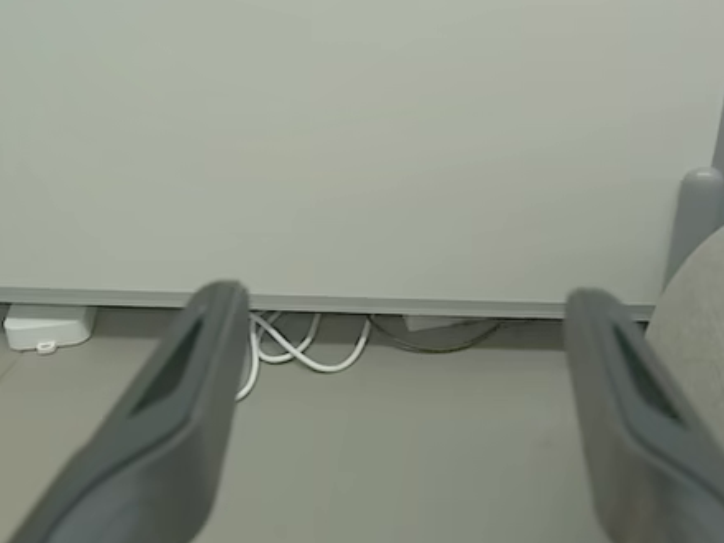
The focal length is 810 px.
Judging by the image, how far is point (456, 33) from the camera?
2.280 feet

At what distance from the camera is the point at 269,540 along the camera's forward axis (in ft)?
2.289

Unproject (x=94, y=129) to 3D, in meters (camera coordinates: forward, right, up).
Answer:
(0.793, -0.257, 0.137)

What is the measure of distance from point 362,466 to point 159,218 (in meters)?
0.324

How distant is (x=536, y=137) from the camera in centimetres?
73.7

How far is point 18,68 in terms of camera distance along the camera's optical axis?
0.767 m

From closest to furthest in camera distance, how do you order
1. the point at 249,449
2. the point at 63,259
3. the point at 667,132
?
the point at 667,132 < the point at 249,449 < the point at 63,259

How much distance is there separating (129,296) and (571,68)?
1.713 ft

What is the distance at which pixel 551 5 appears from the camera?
671 millimetres

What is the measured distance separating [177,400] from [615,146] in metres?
0.706

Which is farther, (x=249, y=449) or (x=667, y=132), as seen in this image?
(x=249, y=449)

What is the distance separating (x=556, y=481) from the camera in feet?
2.413

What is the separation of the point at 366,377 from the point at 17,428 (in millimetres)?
357

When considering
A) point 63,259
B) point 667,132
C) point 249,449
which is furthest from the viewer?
point 63,259

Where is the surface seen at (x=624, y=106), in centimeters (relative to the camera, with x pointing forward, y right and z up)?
(71.0, 23.4, 14.9)

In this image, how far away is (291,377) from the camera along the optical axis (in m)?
0.878

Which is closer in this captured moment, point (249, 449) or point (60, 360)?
point (249, 449)

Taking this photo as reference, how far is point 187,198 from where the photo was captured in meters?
0.822

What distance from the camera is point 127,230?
0.852 m

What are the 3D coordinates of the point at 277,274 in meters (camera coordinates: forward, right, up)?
(0.860, -0.089, -0.003)

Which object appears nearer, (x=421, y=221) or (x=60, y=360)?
(x=421, y=221)

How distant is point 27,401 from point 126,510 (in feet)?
2.851

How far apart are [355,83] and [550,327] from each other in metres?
0.381
